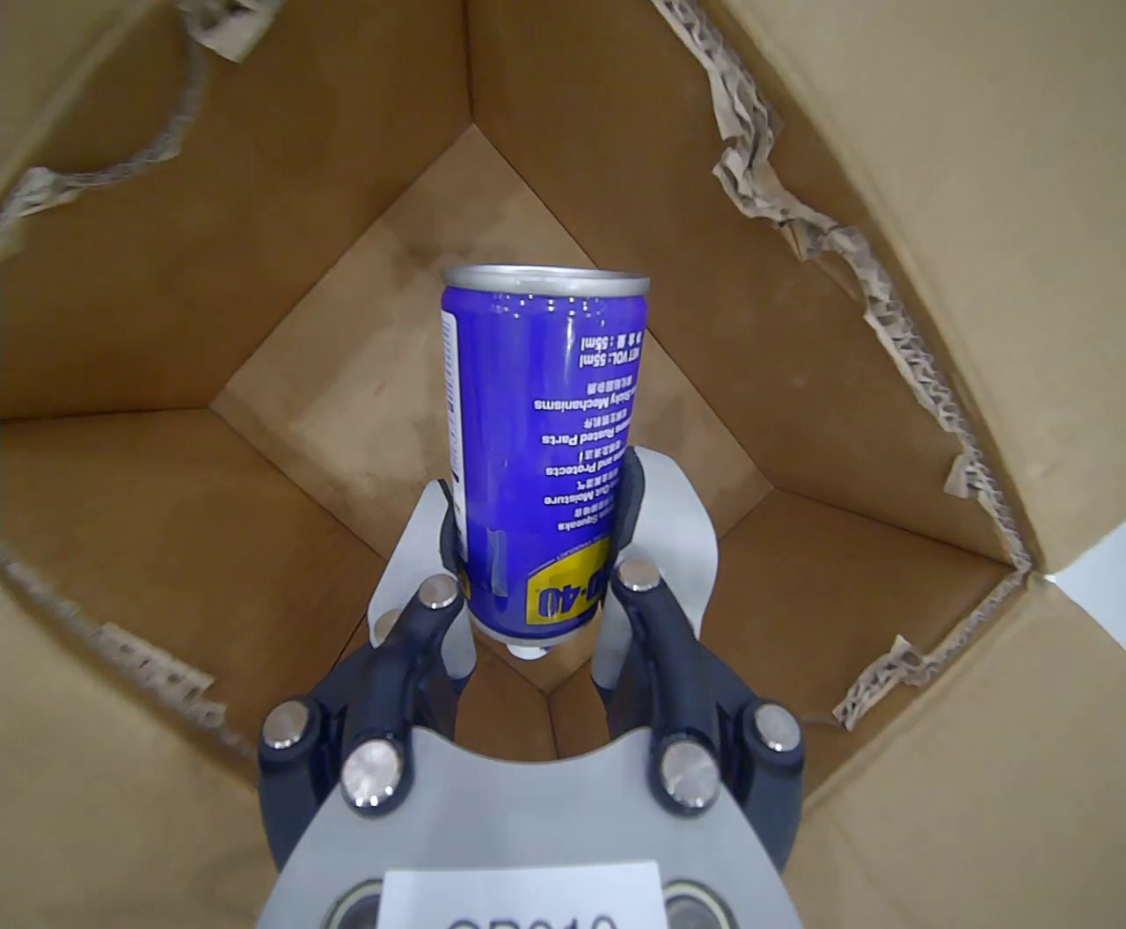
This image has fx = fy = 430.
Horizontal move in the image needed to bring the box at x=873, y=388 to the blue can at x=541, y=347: left.
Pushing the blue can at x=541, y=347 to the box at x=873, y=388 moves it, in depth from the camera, farther
